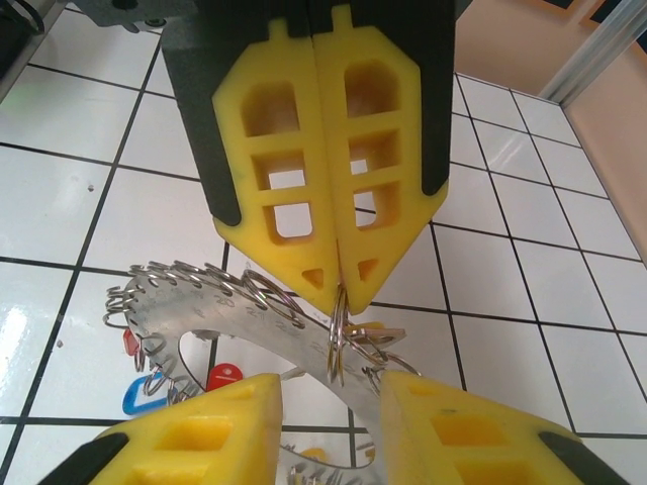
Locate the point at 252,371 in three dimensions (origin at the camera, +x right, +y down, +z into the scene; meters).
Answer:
(-0.049, 0.087, 0.277)

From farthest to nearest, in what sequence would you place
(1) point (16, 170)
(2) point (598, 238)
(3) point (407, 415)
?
1. (2) point (598, 238)
2. (1) point (16, 170)
3. (3) point (407, 415)

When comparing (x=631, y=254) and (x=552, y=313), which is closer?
(x=552, y=313)

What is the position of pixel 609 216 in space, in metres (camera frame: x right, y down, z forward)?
(0.377, -0.040, 0.521)

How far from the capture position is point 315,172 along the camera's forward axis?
0.082 m

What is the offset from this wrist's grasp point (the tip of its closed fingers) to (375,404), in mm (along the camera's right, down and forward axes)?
(13, 10, 20)

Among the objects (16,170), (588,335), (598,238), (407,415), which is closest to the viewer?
(407,415)

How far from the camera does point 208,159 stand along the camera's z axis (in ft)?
0.257

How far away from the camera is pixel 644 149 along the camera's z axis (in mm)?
557

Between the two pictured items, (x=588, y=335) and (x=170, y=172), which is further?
(x=588, y=335)

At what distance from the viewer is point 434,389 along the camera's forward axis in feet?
0.259

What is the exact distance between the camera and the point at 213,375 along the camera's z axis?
0.265 m

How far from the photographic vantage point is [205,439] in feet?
0.237

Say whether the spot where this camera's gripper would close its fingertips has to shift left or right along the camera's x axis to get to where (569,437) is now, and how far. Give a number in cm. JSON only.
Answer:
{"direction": "right", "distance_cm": 3.7}

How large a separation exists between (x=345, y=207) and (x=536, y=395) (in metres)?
0.338

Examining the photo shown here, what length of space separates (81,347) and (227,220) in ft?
0.744

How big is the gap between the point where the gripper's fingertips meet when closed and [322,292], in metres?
0.024

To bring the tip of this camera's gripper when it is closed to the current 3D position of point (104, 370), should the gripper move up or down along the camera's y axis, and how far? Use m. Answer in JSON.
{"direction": "down", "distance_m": 0.044}

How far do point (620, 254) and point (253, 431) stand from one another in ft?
1.850

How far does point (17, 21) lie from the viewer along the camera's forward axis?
1.207 feet

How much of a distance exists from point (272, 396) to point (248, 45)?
0.067 m

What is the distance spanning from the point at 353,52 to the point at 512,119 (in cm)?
59.3

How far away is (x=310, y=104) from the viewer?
7.6 cm

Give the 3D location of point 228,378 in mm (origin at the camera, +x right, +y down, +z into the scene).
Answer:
(-63, 88, 266)

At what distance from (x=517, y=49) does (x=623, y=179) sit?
0.851 ft

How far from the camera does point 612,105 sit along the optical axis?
61.3 cm

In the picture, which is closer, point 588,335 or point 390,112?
point 390,112
